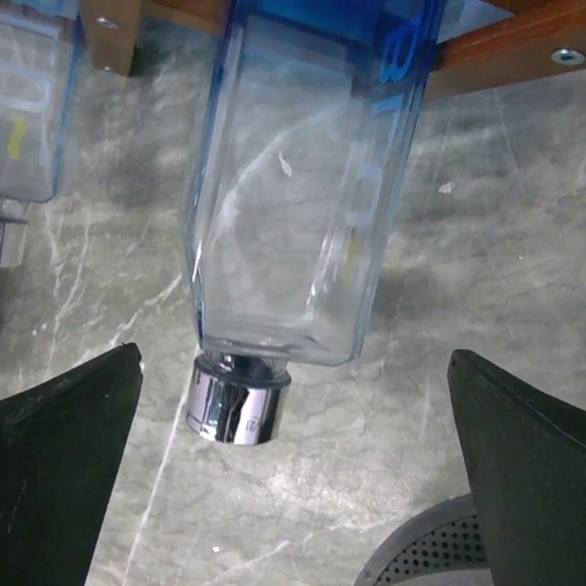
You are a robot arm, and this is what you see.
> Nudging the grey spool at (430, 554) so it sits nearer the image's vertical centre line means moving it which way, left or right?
Left.
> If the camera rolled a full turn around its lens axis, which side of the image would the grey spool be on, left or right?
Right.
